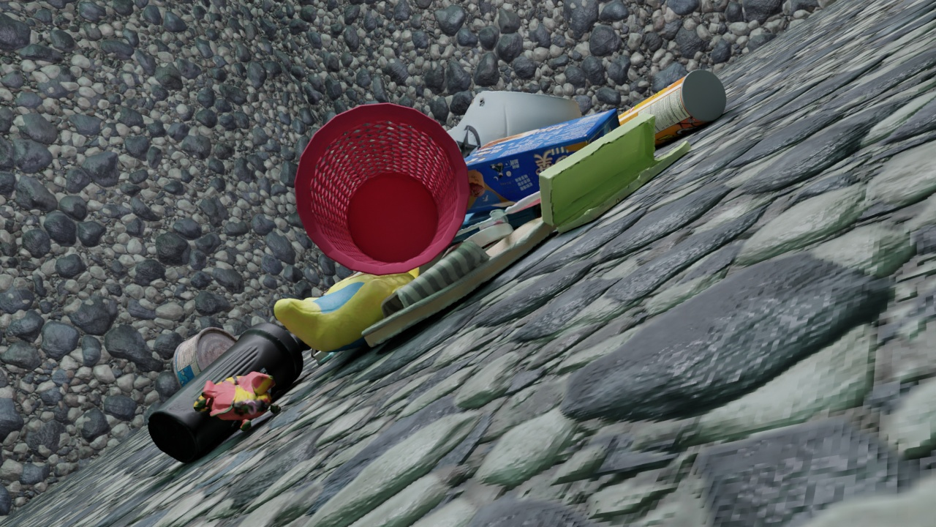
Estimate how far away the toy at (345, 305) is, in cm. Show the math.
Edge pixels: (276, 318), (418, 269)
Real size parallel to the image plane ≈ 19.3 cm
Size in pixels = √((418 - 276)² + (318 - 269)²) = 150 px
Focal length ≈ 670 px
Depth = focal length · real size / size in pixels = 670 · 19.3 / 150 = 86.2 cm
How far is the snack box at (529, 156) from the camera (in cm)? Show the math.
Edge pixels: (467, 169), (618, 125)
Real size parallel to the image plane ≈ 21.6 cm
Size in pixels = √((618 - 467)² + (169 - 125)²) = 157 px
Depth = focal length · real size / size in pixels = 670 · 21.6 / 157 = 92.2 cm
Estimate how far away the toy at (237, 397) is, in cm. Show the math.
Edge pixels: (194, 403), (274, 386)
Real size parallel to the image plane ≈ 8.9 cm
Size in pixels = √((274 - 194)² + (403 - 386)²) = 82 px
Depth = focal length · real size / size in pixels = 670 · 8.9 / 82 = 72.7 cm
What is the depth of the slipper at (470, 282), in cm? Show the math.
Edge pixels: (368, 344), (548, 225)
Real size parallel to the image plane ≈ 24.4 cm
Size in pixels = √((548 - 368)² + (344 - 225)²) = 216 px
Depth = focal length · real size / size in pixels = 670 · 24.4 / 216 = 75.7 cm
